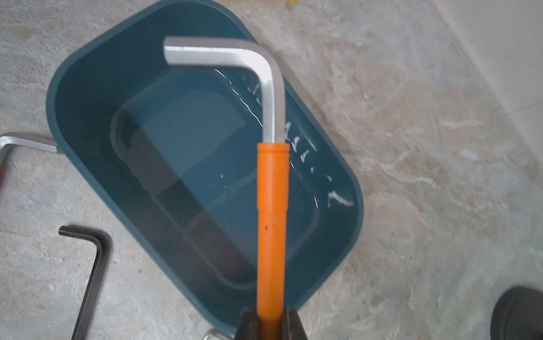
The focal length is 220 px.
farther from lens, the surface at column 9, row 301 or the surface at column 188, row 290:
The surface at column 9, row 301.
Euclidean distance the surface at column 188, row 290 to the surface at column 412, row 238:
11 inches.
the surface at column 412, row 238 depth (from camera):
11 inches.
camera-to-surface at column 499, row 68 distance:
13 inches.
